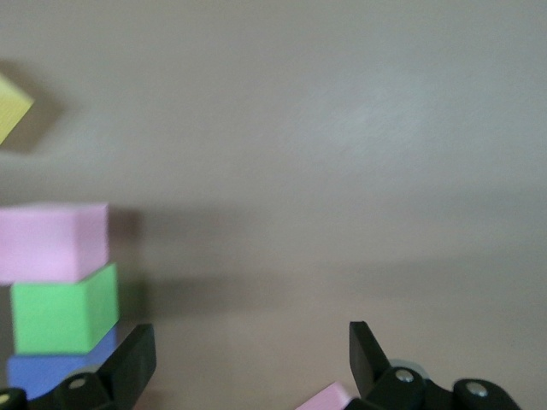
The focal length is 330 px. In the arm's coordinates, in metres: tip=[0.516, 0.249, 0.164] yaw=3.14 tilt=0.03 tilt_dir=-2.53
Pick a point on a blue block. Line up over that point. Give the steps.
Blue block: at (32, 373)
Going straight down, the gripper lands at: (258, 250)
Error right in the image: about -0.180 m
Error up in the image: about -0.080 m
Image right, in the arm's axes = (cos(yaw), sin(yaw)) = (cos(3.14), sin(3.14)) = (-1.000, 0.002)
Image up, in the arm's axes = (-sin(yaw), cos(yaw)) = (-0.002, -1.000)
Move = error right * image right + error up * image up = -0.180 * (-1.000, 0.002) + (-0.080) * (-0.002, -1.000) = (0.180, 0.080) m
Target = tip + move = (0.516, 0.249) + (0.180, 0.080) = (0.696, 0.329) m
Length of the move = sqrt(0.180^2 + 0.080^2) = 0.197 m
Lined up to begin with (within 0.02 m)? 0.197 >= 0.02, so no
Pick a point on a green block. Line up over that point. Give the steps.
Green block: at (60, 318)
Going straight down, the gripper lands at: (258, 250)
Error right in the image: about -0.156 m
Error up in the image: about -0.035 m
Image right, in the arm's axes = (cos(yaw), sin(yaw)) = (cos(3.14), sin(3.14)) = (-1.000, 0.002)
Image up, in the arm's axes = (-sin(yaw), cos(yaw)) = (-0.002, -1.000)
Move = error right * image right + error up * image up = -0.156 * (-1.000, 0.002) + (-0.035) * (-0.002, -1.000) = (0.156, 0.035) m
Target = tip + move = (0.516, 0.249) + (0.156, 0.035) = (0.672, 0.284) m
Length of the move = sqrt(0.156^2 + 0.035^2) = 0.160 m
Lined up to begin with (within 0.02 m)? 0.160 >= 0.02, so no
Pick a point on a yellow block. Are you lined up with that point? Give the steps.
Yellow block: at (15, 102)
Going straight down, the gripper lands at: (258, 250)
Error right in the image: about -0.206 m
Error up in the image: about 0.140 m
Image right, in the arm's axes = (cos(yaw), sin(yaw)) = (cos(3.14), sin(3.14)) = (-1.000, 0.002)
Image up, in the arm's axes = (-sin(yaw), cos(yaw)) = (-0.002, -1.000)
Move = error right * image right + error up * image up = -0.206 * (-1.000, 0.002) + 0.140 * (-0.002, -1.000) = (0.206, -0.140) m
Target = tip + move = (0.516, 0.249) + (0.206, -0.140) = (0.722, 0.109) m
Length of the move = sqrt(0.206^2 + (-0.140)^2) = 0.249 m
Lined up (within 0.02 m)? 0.249 >= 0.02, so no
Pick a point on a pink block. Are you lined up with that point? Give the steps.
Pink block: at (52, 243)
Going straight down, the gripper lands at: (258, 250)
Error right in the image: about -0.156 m
Error up in the image: about 0.026 m
Image right, in the arm's axes = (cos(yaw), sin(yaw)) = (cos(3.14), sin(3.14)) = (-1.000, 0.002)
Image up, in the arm's axes = (-sin(yaw), cos(yaw)) = (-0.002, -1.000)
Move = error right * image right + error up * image up = -0.156 * (-1.000, 0.002) + 0.026 * (-0.002, -1.000) = (0.156, -0.026) m
Target = tip + move = (0.516, 0.249) + (0.156, -0.026) = (0.672, 0.223) m
Length of the move = sqrt(0.156^2 + (-0.026)^2) = 0.158 m
Lined up (within 0.02 m)? 0.158 >= 0.02, so no
